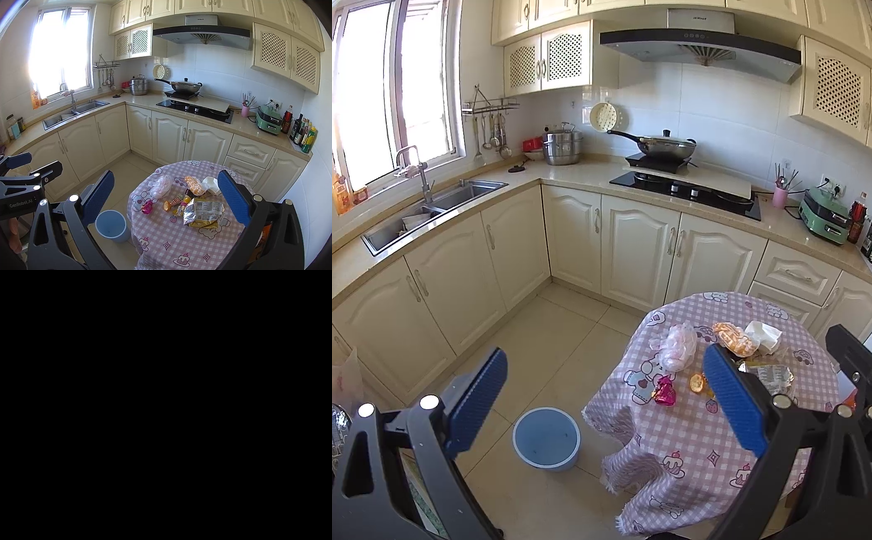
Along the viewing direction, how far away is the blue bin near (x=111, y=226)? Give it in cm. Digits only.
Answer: 82.1
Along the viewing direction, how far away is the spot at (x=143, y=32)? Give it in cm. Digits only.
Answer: 117.4
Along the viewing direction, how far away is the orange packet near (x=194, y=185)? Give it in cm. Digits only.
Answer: 48.8
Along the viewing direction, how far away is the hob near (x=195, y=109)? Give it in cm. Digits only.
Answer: 112.8
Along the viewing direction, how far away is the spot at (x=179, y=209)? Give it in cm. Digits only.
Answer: 42.3
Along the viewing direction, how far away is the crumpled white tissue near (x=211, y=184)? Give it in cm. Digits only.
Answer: 49.0
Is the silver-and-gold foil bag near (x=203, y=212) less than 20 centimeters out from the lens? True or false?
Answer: False
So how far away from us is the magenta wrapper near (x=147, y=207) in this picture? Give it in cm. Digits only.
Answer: 40.8
